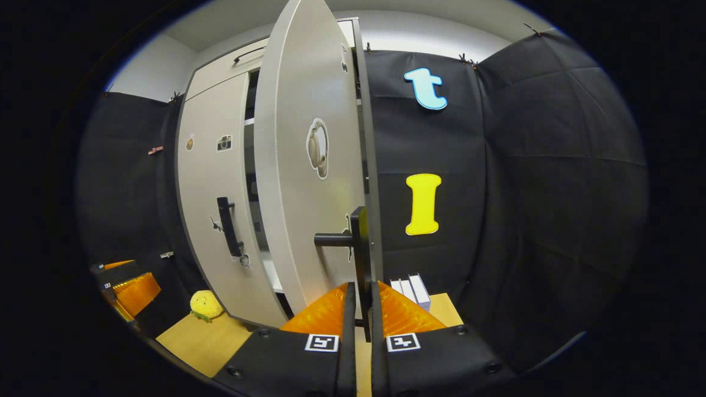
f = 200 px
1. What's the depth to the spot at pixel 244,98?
16.4 centimetres
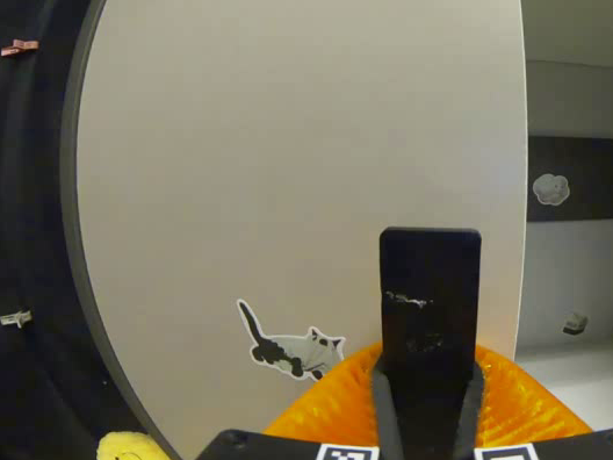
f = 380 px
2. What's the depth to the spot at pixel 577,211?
39.2 centimetres
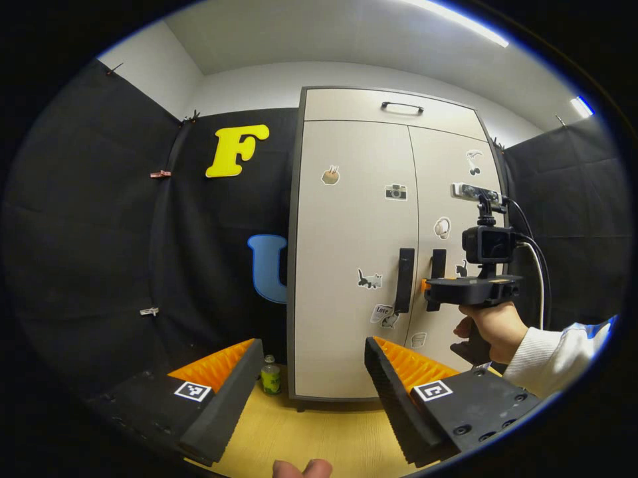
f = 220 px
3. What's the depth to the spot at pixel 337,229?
43.6 centimetres
